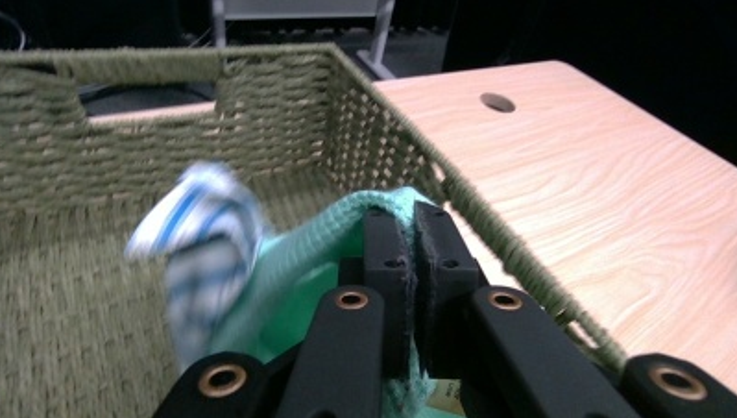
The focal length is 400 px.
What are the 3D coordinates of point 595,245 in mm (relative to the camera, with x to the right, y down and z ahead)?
(213, 34, 375)

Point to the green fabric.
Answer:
[346, 235]

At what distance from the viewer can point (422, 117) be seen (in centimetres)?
47.2

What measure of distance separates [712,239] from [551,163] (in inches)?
6.97

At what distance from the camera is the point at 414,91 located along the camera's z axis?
20.15 inches

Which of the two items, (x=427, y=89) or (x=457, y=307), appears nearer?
(x=457, y=307)

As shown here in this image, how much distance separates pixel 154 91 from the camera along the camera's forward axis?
152.0 cm

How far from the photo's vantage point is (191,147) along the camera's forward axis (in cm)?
29.7

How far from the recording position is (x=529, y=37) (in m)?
1.58

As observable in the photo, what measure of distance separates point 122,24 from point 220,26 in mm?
366

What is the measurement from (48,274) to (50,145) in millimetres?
81

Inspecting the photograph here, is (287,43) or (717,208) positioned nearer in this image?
(717,208)

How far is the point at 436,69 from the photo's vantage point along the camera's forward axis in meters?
2.18

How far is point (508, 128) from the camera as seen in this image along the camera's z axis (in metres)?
0.49

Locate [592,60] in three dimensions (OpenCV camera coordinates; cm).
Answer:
(83.7, -55.7, 149.3)

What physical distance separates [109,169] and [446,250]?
278 millimetres

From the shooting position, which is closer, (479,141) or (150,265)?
(150,265)

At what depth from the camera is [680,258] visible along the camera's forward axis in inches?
15.21
